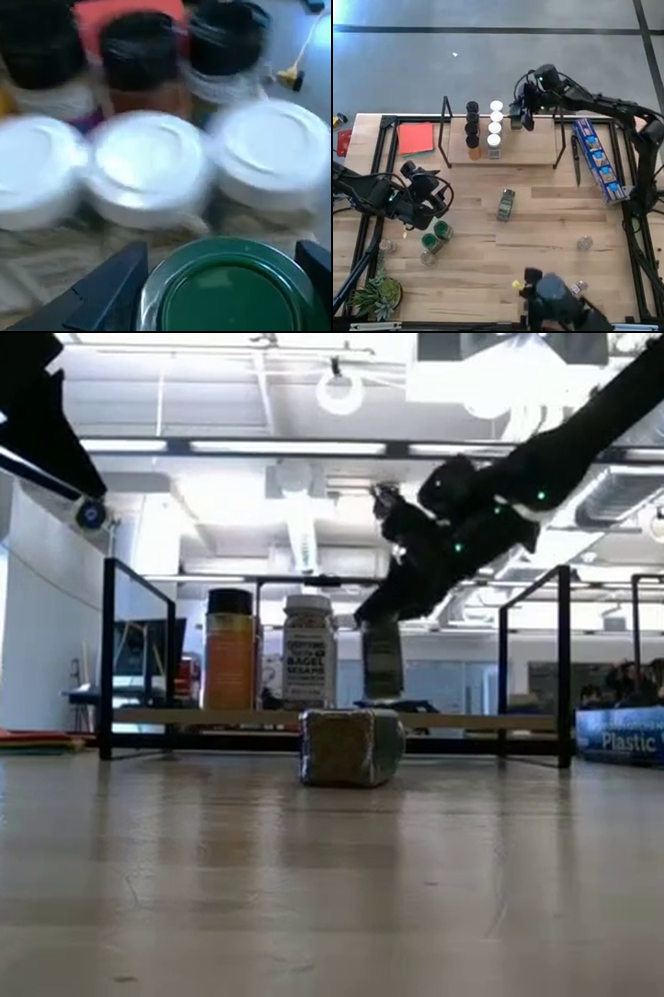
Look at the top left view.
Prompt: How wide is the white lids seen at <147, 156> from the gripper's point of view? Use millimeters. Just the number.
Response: 42

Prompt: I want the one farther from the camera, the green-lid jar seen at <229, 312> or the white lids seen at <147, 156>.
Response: white lids

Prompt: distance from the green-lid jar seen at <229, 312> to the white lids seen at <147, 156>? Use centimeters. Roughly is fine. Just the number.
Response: 7

